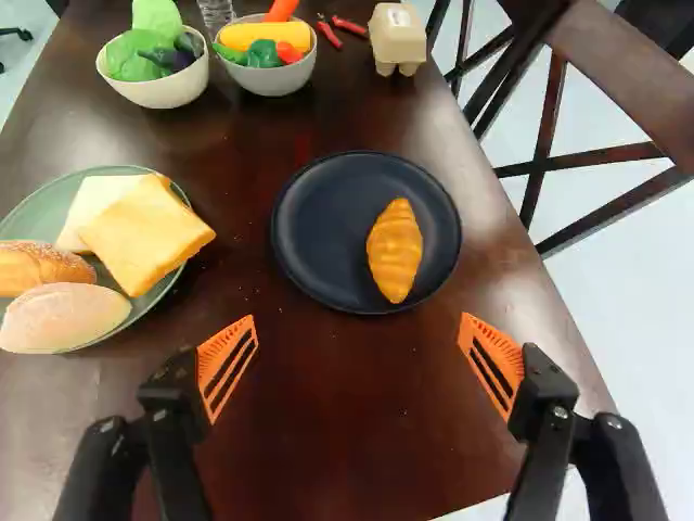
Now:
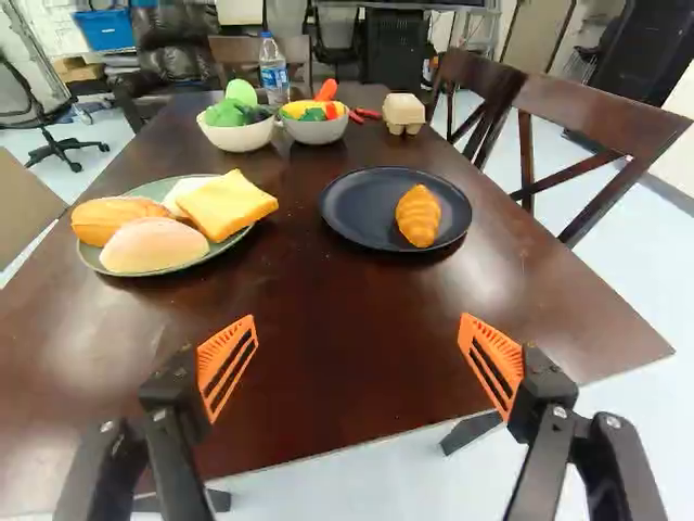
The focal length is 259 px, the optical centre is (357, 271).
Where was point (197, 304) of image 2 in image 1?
[129, 387]
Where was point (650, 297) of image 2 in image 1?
[632, 255]
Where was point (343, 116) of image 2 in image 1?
[307, 55]
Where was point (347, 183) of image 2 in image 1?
[309, 186]
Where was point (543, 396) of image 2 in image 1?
on the gripper
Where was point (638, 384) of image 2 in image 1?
[593, 342]
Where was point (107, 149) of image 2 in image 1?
[30, 37]
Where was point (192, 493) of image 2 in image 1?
on the gripper
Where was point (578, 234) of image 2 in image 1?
[579, 236]
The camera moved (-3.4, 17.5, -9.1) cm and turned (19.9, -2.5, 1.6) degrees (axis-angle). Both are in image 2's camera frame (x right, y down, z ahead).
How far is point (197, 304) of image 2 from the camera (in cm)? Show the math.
In image 1: (129, 387)
Lens distortion: small
Corrected for the turn = (129, 387) rotated by (-19.9, 2.5, -1.6) degrees = (97, 521)
Disparity in y = 521 - 304 = 217 px
Pixels from centre = 521 - 271 = 250 px
Depth = (focal length × move down - pixels from centre × move ahead) / disparity = (259 × 17.5 - 250 × (-9.1)) / 217 = (4532.5 - (-2275)) / 217 = 6807.5 / 217 = 31.4 cm
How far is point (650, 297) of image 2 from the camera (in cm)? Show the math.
In image 1: (632, 255)
Lens distortion: too large to triangulate
Depth by eye ≈ 127.6 cm
